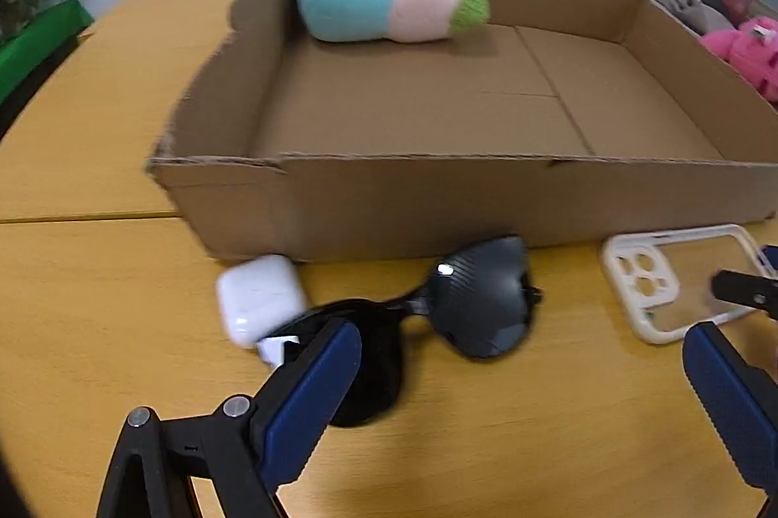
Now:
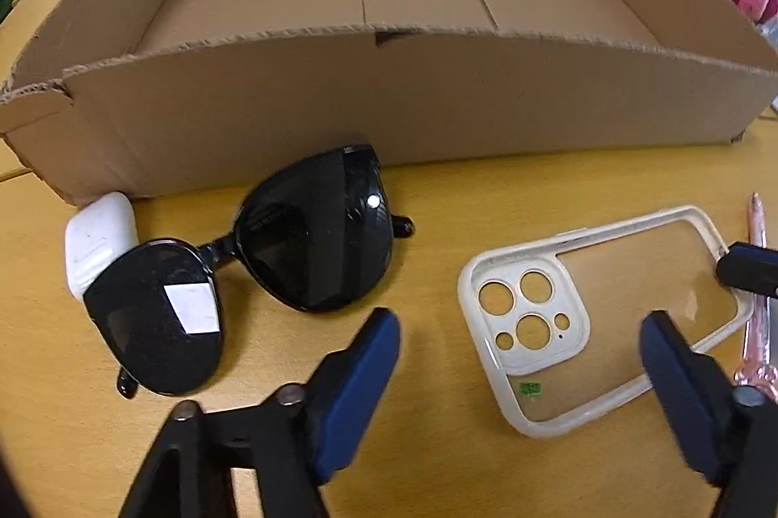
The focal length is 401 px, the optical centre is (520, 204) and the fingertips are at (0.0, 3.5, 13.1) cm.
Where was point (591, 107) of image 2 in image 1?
[669, 204]
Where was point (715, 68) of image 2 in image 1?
[758, 169]
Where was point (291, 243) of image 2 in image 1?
[469, 308]
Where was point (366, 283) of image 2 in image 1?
[519, 336]
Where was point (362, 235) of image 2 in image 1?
[516, 302]
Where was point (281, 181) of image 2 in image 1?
[454, 261]
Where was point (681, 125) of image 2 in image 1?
[730, 211]
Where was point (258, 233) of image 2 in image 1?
[442, 300]
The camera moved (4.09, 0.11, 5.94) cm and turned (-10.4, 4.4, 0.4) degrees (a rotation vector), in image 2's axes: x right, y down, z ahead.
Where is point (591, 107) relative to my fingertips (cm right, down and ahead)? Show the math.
Same point in image 1: (669, 204)
Lens distortion: too large to triangulate
Depth by eye ~ 18.0 cm
Right of the camera ~ 3.3 cm
Down from the camera ~ -4.5 cm
From the fingertips = (right, down, depth) - fingertips = (3.3, -4.5, 18.0) - (0.0, 3.5, 13.1) = (3.3, -8.0, 4.9) cm
Would the fingertips close on that exact spot? no
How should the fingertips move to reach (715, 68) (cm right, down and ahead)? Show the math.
Same point in image 1: (758, 169)
Lens distortion: too large to triangulate
Depth by eye ~ 17.7 cm
Right of the camera ~ 9.8 cm
Down from the camera ~ -6.9 cm
From the fingertips = (right, down, depth) - fingertips = (9.8, -6.9, 17.7) - (0.0, 3.5, 13.1) = (9.8, -10.4, 4.6) cm
Would the fingertips close on that exact spot? no
